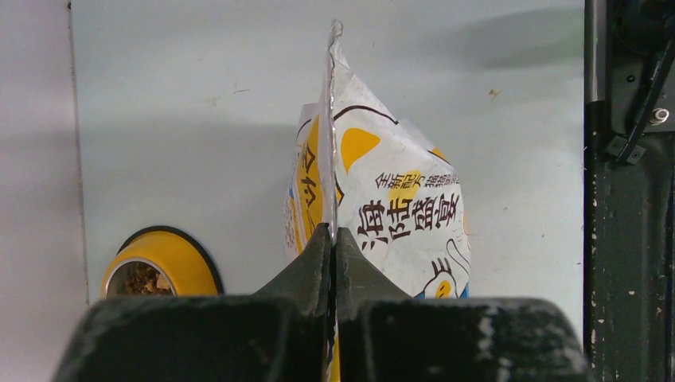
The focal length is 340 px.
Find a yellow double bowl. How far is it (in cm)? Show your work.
Location: (160, 247)
Edges: (111, 262), (211, 259)
Size in the image = sqrt((211 - 111)**2 + (262 - 259)**2) = 100 px
Real size ~ 14.3 cm
Depth = focal length * real size / size in the image = 340 * 14.3 / 100 = 48.6 cm
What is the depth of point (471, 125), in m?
0.36
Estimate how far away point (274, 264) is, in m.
0.45
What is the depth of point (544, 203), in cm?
34.6
